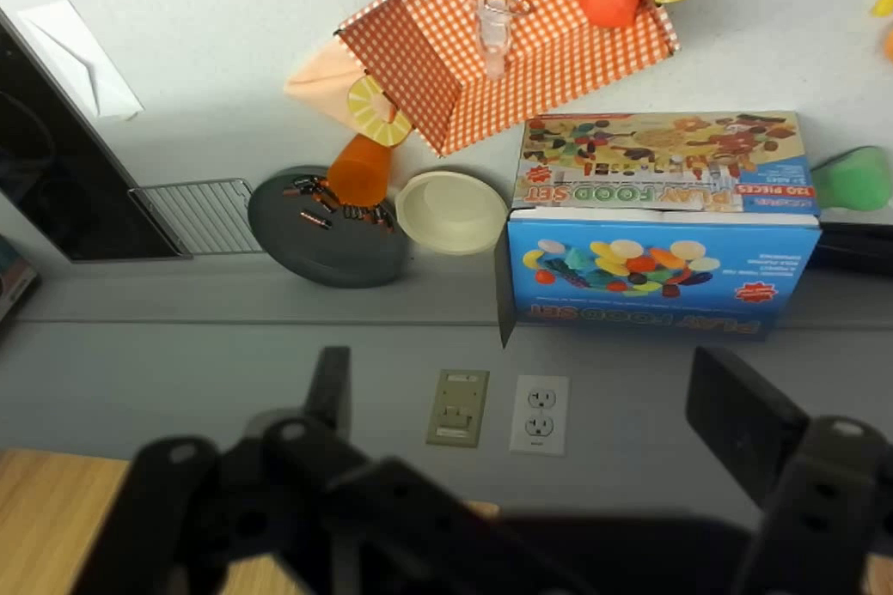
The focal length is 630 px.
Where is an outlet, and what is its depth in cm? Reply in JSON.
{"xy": [540, 415], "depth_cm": 82.2}
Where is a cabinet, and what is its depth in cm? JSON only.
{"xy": [51, 501], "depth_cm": 49.8}
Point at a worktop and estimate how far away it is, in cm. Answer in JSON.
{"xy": [213, 80], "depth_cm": 85.1}
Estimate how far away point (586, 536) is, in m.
0.091
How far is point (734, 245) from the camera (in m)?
0.594
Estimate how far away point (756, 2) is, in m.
0.606
